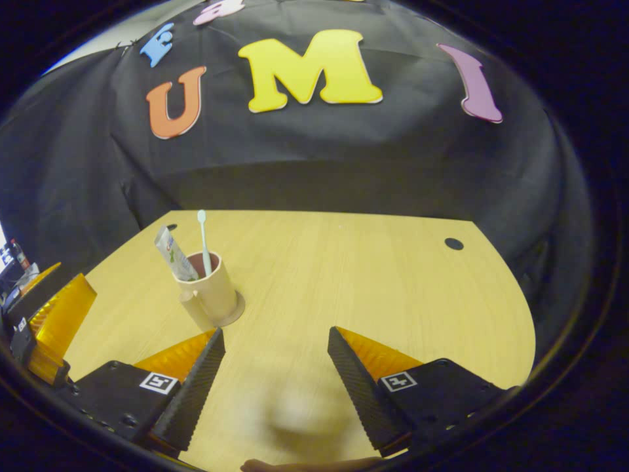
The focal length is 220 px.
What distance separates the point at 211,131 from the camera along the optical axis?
1.683 feet

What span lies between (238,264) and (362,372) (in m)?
0.37

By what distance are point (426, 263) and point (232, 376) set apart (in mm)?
401

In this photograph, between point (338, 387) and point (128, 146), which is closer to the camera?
point (338, 387)

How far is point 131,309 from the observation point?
0.899 feet

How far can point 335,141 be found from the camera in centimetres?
48.2

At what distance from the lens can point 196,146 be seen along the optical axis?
1.790 ft

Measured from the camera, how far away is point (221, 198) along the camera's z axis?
0.65 m

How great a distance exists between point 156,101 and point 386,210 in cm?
91.6

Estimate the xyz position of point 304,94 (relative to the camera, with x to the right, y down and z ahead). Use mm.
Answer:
(-3, -413, 425)

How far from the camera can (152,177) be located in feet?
2.08

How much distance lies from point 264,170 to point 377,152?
315 mm

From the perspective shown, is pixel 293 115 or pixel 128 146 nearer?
pixel 293 115

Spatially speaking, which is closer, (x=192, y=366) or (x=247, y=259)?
(x=192, y=366)

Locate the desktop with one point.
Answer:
[302,406]

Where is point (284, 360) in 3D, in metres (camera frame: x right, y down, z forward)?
(-0.031, 0.177, 0.221)

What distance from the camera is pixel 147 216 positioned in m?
0.72

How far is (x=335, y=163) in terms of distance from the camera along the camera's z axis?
520mm
